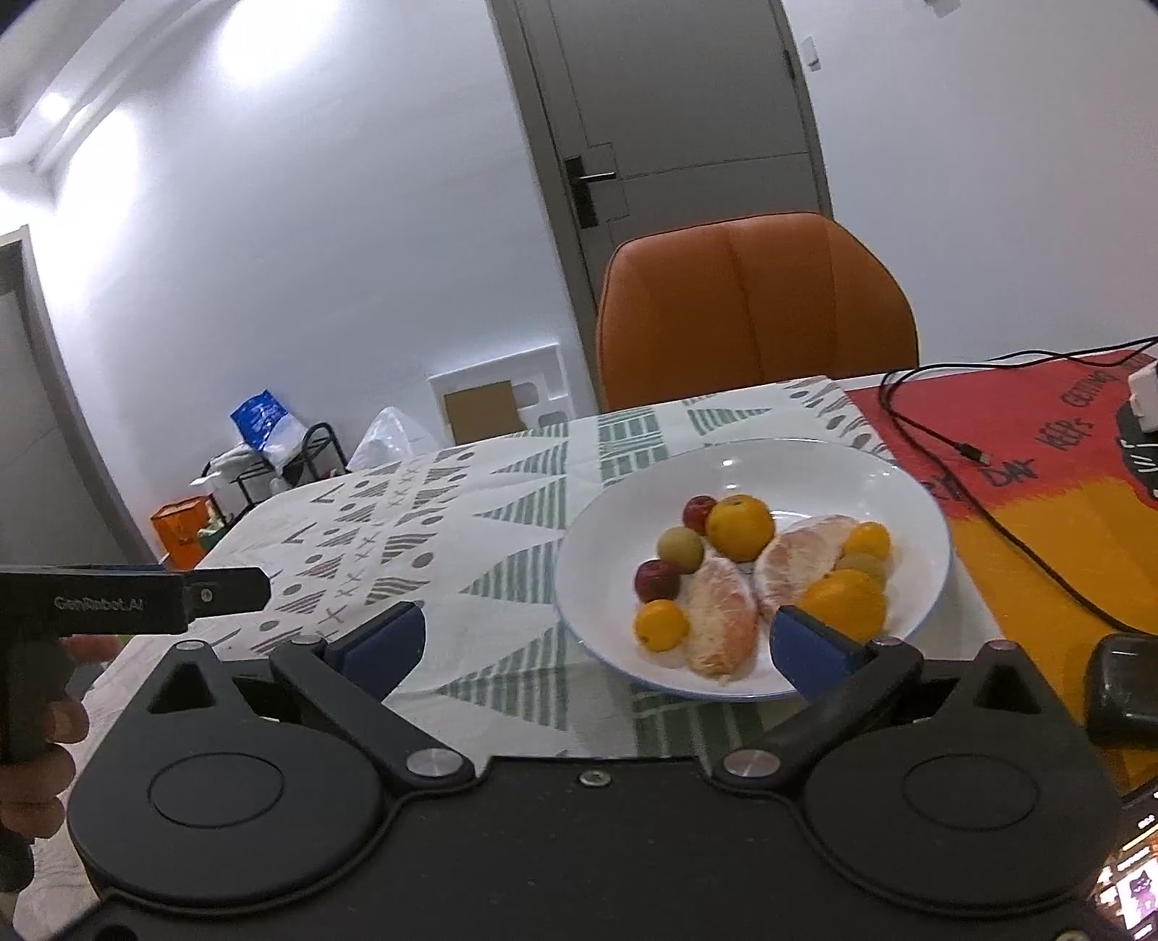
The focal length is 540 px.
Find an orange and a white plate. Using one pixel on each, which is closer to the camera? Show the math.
Orange: at (742, 524), depth ≈ 28.1 cm
White plate: at (802, 478), depth ≈ 31.7 cm
Compare the depths: 28.1 < 31.7
Closer: orange
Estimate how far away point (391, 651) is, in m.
0.11
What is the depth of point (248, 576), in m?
0.19
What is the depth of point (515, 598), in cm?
31.7
